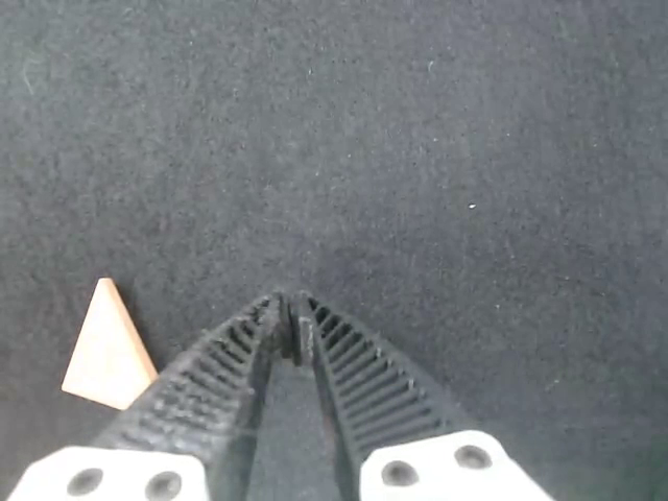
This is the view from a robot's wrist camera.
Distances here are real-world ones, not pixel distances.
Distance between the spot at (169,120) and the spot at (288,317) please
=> My estimate is 7.7 centimeters.
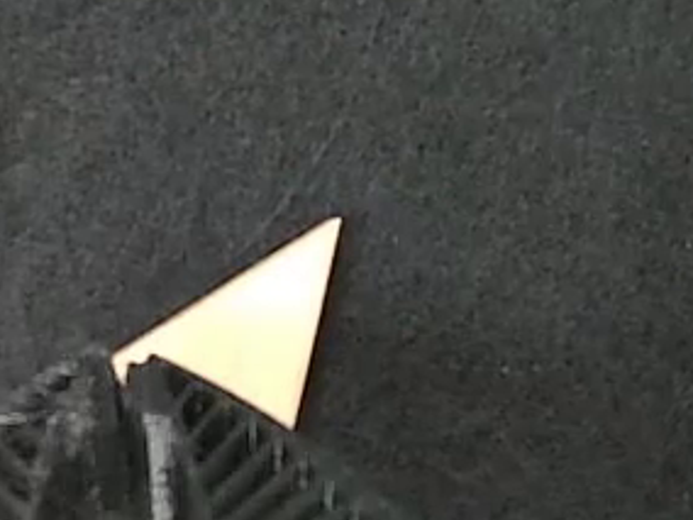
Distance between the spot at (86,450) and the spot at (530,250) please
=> My estimate is 7.1 centimeters.
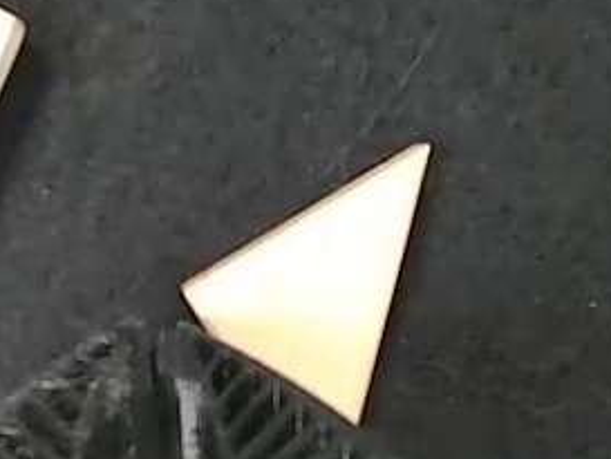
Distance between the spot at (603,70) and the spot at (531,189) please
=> My estimate is 1.8 centimeters.
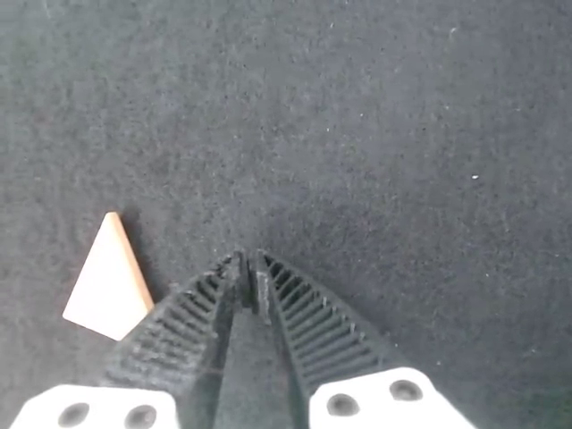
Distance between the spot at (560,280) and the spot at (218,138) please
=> My estimate is 12.1 centimeters.
